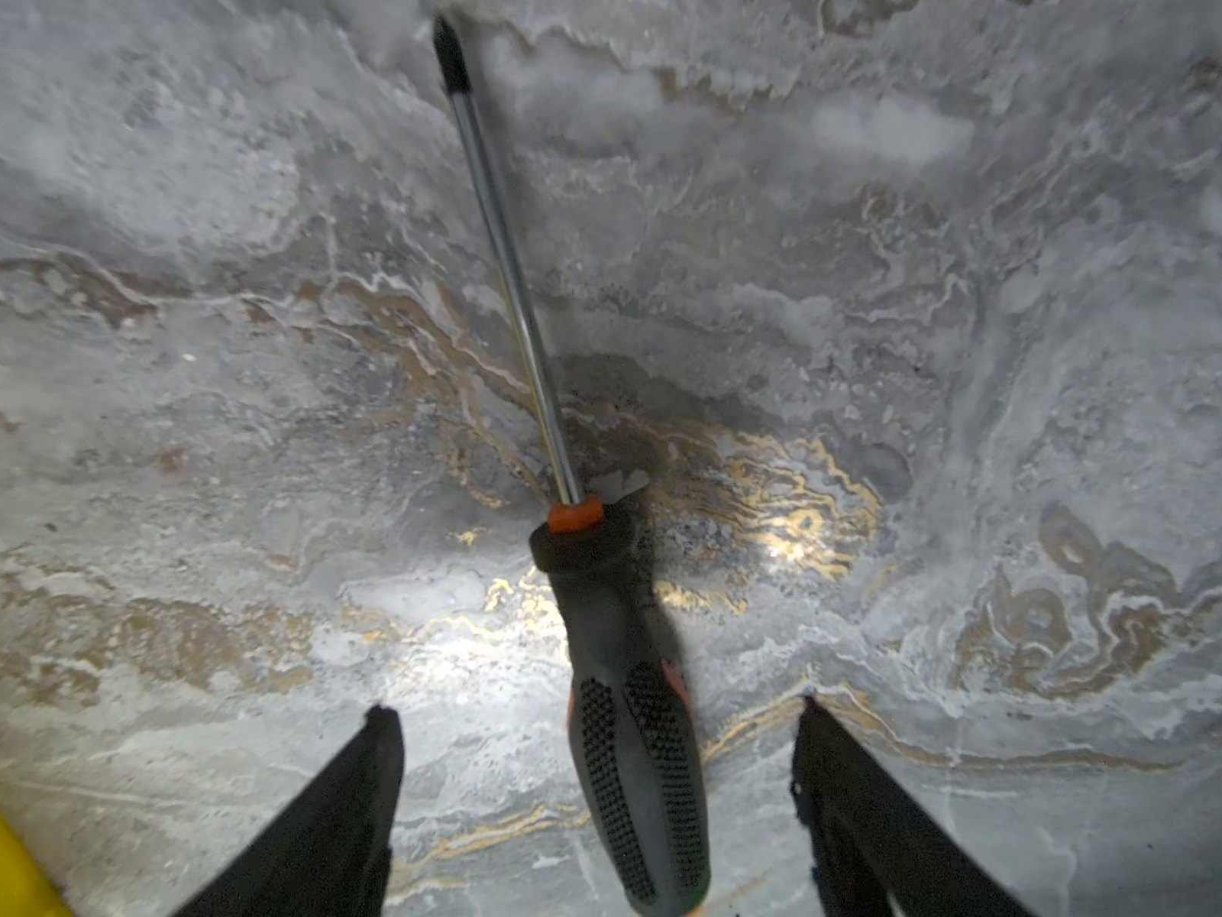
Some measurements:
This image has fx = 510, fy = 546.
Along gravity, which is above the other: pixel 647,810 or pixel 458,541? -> pixel 647,810
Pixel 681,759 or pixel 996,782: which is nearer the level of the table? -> pixel 996,782
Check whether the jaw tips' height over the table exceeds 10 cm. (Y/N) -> N
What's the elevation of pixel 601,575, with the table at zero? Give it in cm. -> 2.0
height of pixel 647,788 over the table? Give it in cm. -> 2.8
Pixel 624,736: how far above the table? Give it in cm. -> 2.6
